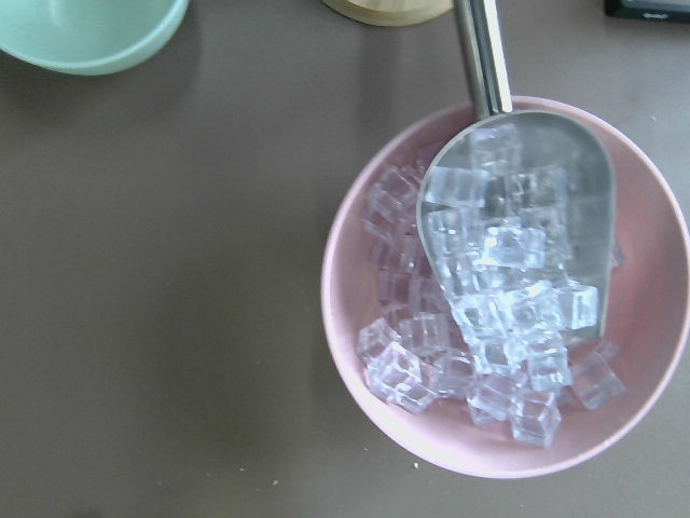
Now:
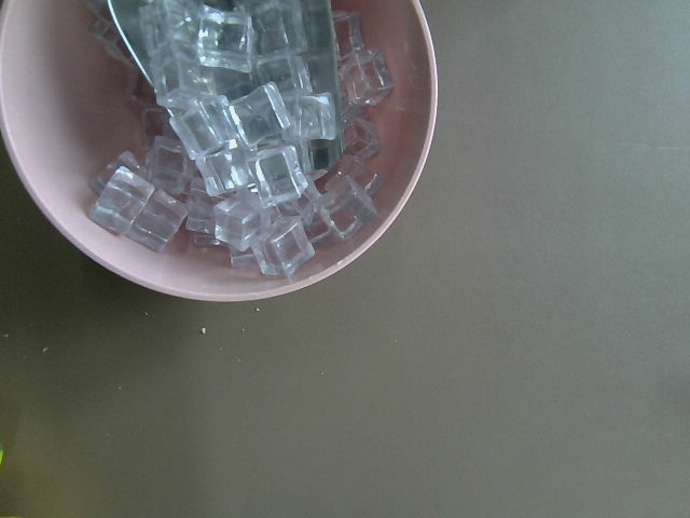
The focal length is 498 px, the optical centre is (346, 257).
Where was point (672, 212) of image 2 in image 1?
out of view
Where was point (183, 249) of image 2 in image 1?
[429, 407]
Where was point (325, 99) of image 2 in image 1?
[590, 292]
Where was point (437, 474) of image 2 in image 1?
out of view
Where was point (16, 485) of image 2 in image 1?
out of view
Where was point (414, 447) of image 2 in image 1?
out of view
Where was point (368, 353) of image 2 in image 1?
[563, 487]
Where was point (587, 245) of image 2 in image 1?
out of view
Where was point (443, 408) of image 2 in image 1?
out of view
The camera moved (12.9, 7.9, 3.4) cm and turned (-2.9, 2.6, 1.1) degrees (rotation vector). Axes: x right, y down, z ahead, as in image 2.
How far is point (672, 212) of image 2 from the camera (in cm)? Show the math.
In image 1: out of view, so can't triangulate
Estimated depth ≈ 36.4 cm
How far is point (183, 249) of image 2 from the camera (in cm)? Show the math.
In image 1: (429, 407)
Lens distortion: small
With the camera's turn undone = (429, 407) rotated by (2.9, -2.6, -1.1) degrees = (408, 378)
Shift in x = 408 - 183 = 225 px
Pixels from centre = 408 - 346 = 62 px
Depth = (focal length * move right - pixels from centre * move ahead) / shift = (498 * 12.9 - 62 * 3.4) / 225 = (6424.2 - 210.8) / 225 = 6213.4 / 225 = 27.6 cm
